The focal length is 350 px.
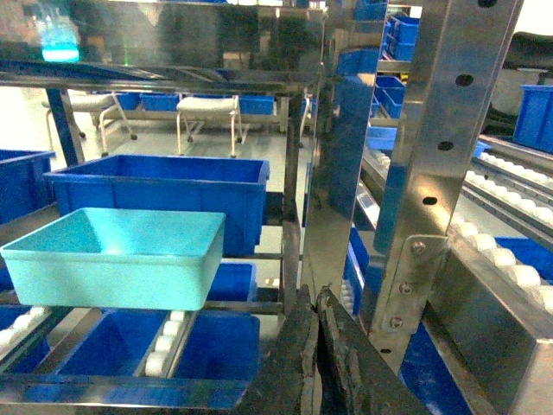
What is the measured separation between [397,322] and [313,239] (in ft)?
0.52

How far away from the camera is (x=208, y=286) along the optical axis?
24.64 inches

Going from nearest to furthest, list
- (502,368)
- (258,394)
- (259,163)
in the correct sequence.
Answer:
(258,394) → (502,368) → (259,163)

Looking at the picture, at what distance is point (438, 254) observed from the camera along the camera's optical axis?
0.33 metres

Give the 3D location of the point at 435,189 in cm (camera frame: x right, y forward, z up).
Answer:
(12.8, 29.4, 2.1)

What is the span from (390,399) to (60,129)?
46.78 inches

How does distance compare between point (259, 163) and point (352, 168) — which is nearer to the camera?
point (352, 168)

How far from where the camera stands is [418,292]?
0.35m

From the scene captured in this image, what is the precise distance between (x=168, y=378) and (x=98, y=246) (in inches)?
17.76

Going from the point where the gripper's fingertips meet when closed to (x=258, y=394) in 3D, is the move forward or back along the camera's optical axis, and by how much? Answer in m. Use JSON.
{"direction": "back", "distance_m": 0.039}

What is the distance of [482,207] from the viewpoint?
0.66 m

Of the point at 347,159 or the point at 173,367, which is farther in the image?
the point at 173,367

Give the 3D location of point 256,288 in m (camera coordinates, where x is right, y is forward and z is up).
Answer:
(-0.093, 1.201, -0.256)

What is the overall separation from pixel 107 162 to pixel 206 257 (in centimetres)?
63.6

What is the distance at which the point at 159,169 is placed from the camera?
43.43 inches

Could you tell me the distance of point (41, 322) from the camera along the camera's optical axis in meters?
0.56

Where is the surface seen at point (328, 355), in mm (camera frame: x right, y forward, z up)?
(10, 79, -32)

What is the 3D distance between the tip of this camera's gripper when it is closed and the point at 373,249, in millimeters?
281

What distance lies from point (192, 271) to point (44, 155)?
2.634ft

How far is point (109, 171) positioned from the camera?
103.9 cm

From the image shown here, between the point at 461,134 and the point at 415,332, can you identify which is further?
the point at 415,332

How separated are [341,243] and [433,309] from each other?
0.15 meters

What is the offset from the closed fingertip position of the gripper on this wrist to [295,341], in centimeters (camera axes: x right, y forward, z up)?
(-0.6, -2.7, -0.4)

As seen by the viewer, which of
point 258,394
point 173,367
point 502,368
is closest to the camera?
point 258,394

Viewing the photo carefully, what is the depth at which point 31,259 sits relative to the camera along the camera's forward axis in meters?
0.54

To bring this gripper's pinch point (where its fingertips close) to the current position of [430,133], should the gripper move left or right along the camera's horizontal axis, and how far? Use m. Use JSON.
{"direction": "right", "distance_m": 0.106}

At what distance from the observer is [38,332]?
552mm
